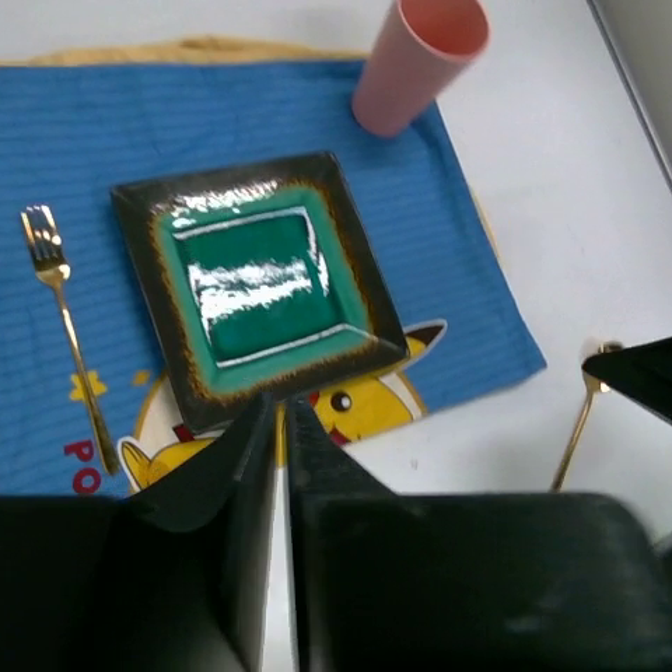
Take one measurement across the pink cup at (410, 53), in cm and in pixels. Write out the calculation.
Real span ~ 7.1 cm
Opposite edges: (383, 26), (443, 87)
Span in the image = sqrt((443 - 383)**2 + (87 - 26)**2) = 86 px
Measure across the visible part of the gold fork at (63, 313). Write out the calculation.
Real span ~ 21.3 cm
Opposite edges: (34, 206), (108, 472)
Span in the image = sqrt((108 - 34)**2 + (472 - 206)**2) = 276 px
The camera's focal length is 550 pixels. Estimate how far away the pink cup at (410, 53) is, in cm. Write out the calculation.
Distance = focal length * real span / span in the image = 550 * 7.1 / 86 = 45.4 cm
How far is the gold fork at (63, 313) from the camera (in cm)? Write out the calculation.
Distance = focal length * real span / span in the image = 550 * 21.3 / 276 = 42.4 cm
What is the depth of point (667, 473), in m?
0.571
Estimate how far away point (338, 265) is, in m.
0.489
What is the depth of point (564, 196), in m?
0.617
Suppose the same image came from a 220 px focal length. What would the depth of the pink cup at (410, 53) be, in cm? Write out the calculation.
Distance = focal length * real span / span in the image = 220 * 7.1 / 86 = 18.2 cm
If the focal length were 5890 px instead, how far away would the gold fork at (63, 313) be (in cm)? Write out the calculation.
Distance = focal length * real span / span in the image = 5890 * 21.3 / 276 = 454.6 cm
